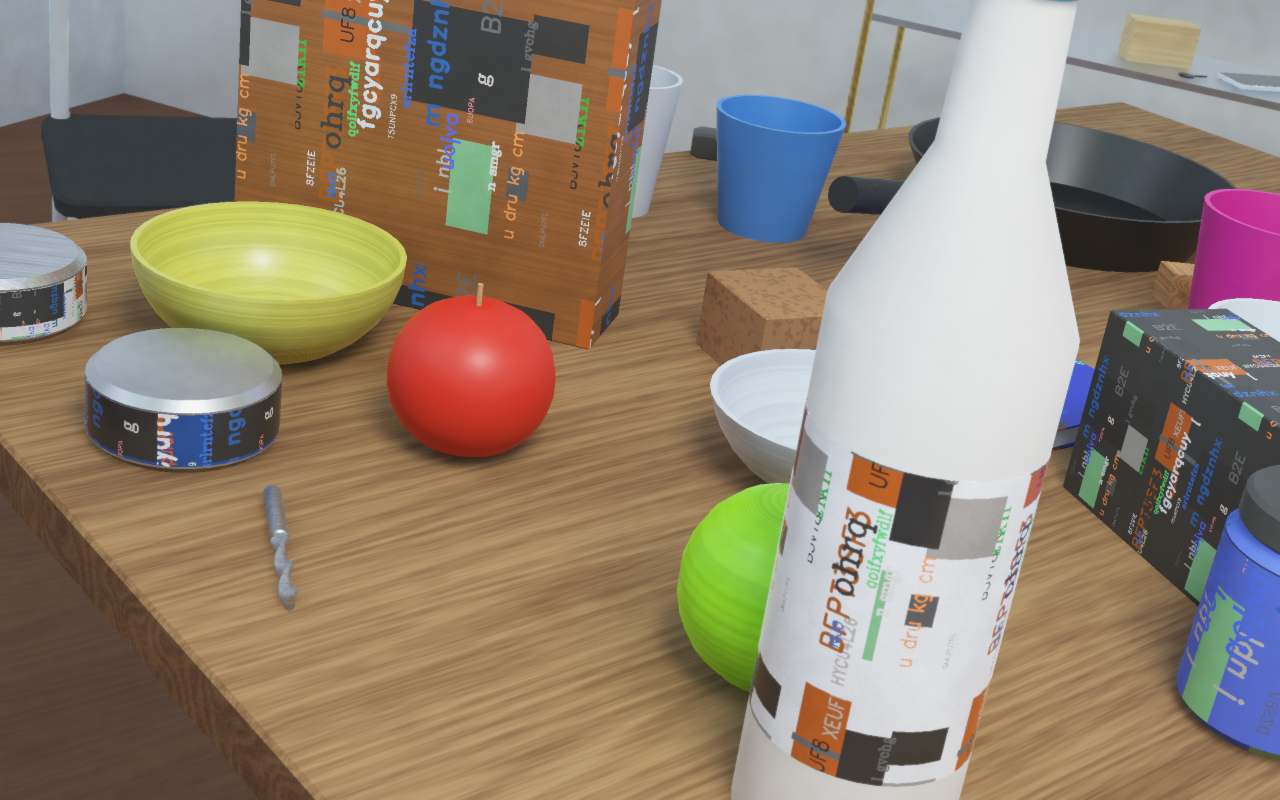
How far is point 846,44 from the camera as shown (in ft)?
11.710

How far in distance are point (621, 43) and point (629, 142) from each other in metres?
0.064

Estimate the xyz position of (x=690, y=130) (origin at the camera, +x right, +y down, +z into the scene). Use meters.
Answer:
(0.113, -0.605, 3.784)

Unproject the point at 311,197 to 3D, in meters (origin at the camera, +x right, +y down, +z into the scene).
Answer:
(-0.180, -0.111, 0.923)

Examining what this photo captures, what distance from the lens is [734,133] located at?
1.084m

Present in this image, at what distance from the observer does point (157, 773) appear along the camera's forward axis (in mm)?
1998

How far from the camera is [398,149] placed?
2.945ft

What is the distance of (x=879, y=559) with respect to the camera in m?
0.500

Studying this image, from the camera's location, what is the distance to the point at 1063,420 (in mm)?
880

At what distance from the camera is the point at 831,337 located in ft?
1.632

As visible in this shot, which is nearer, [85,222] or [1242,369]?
[1242,369]

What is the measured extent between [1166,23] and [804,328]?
196.9cm

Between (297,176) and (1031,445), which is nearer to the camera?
(1031,445)

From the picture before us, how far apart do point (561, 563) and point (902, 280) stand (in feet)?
0.898

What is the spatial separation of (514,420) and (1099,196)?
2.307ft

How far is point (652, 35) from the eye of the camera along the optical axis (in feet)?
2.904

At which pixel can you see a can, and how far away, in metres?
[182,399], 0.720 metres

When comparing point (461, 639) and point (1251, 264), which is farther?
point (1251, 264)
